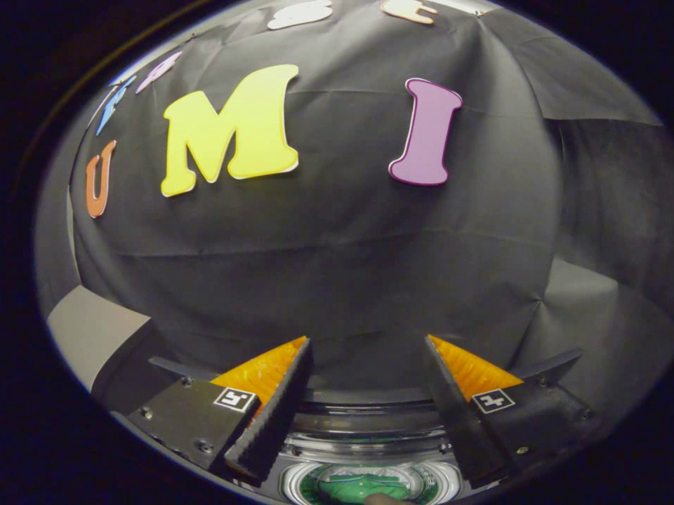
Q: Tell me if the point at [391, 306] is beyond 1100 mm from the camera. (Y/N)
A: N
Q: So how far is the point at [461, 210] from the point at [337, 239]? [mm]
A: Looks like 290 mm.
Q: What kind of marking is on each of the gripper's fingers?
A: Each one has a small square black-and-white marker on it.
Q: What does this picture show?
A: A fisheye view shows a two-fingered gripper in front of a dark cloth backdrop with colourful letter shapes on it.
Q: How far off is the black cloth wall @ [352, 266] from the point at [437, 297]? [mm]
A: approx 249 mm
